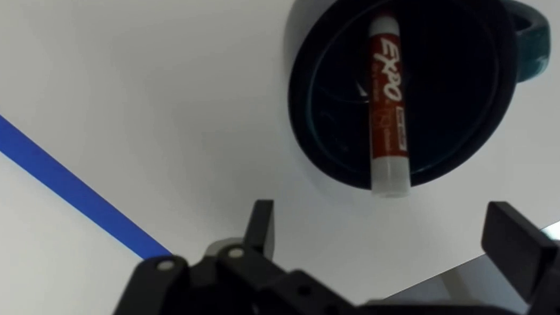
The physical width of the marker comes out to 16 mm.
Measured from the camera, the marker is 178 mm away.
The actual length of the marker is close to 92 mm.
